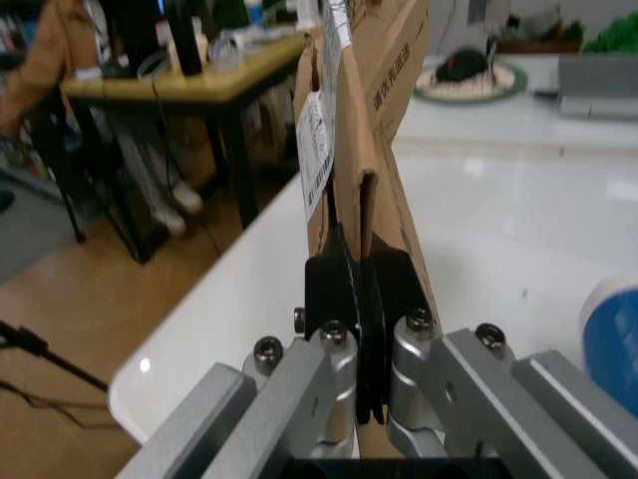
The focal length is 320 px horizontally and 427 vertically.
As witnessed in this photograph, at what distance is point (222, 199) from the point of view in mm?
2162

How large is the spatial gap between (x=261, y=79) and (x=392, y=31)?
3.288ft

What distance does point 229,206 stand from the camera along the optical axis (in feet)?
6.876

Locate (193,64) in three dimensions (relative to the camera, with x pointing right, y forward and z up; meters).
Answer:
(-0.424, 1.105, 0.454)

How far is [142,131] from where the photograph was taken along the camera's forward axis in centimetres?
160.7

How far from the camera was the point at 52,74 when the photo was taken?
157.4 cm

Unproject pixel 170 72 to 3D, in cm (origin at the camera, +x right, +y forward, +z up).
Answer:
(-56.4, 123.7, 48.5)

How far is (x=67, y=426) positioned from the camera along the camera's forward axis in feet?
3.879

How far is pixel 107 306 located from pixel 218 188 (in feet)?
3.046

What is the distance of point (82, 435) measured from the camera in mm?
1154

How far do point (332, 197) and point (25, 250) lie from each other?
8.838 feet

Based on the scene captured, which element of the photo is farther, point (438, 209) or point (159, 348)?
point (438, 209)

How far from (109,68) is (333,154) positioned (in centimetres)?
169.1

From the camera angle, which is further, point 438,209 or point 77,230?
point 77,230

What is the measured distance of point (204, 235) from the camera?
75.13 inches

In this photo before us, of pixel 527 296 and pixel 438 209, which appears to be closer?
pixel 527 296

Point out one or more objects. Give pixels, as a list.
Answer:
- cardboard (364, 121)

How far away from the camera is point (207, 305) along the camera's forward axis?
12.16 inches
